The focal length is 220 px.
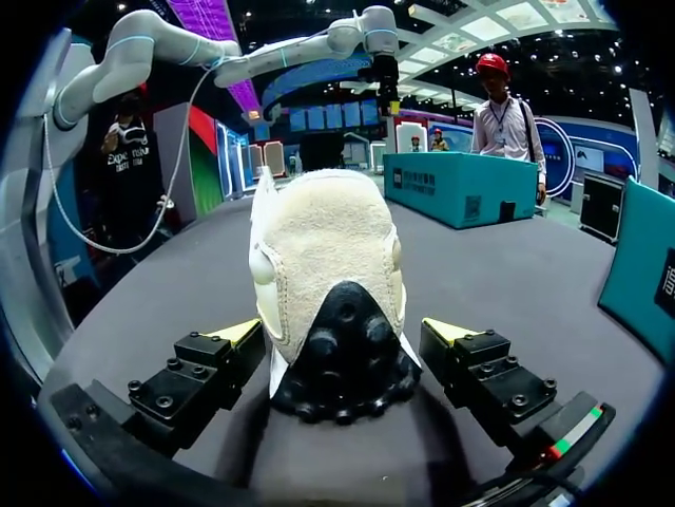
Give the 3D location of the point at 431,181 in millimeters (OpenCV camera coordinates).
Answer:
(185, -128, 425)

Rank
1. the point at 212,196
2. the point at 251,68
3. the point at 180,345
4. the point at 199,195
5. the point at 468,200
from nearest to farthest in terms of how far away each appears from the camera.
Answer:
the point at 180,345 < the point at 468,200 < the point at 251,68 < the point at 199,195 < the point at 212,196

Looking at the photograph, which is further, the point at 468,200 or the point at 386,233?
the point at 468,200

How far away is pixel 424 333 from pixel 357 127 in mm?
7345

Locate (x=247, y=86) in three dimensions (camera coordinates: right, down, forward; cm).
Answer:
(-282.2, -466.2, 499.3)

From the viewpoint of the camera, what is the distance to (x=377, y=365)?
0.298 ft

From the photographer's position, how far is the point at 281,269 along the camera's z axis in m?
0.091

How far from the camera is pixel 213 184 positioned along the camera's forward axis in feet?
15.967

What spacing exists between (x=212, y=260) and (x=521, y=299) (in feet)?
1.360

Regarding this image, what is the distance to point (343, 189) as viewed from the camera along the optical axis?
0.092m

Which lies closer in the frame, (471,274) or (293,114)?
(471,274)

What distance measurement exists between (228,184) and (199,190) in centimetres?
188.3

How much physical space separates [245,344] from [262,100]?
7424 millimetres

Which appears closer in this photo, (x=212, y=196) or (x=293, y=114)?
(x=212, y=196)

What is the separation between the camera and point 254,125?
237.74 inches

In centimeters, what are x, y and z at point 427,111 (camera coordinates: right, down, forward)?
(295.3, -455.8, 637.2)

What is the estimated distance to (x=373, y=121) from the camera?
20.994ft

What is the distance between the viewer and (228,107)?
5.075 metres

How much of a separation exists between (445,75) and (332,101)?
404.4cm

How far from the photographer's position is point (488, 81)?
2.720 feet

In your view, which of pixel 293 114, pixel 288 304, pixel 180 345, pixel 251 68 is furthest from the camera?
pixel 293 114

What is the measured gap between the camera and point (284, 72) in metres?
4.953

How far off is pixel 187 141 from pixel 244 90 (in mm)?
2937
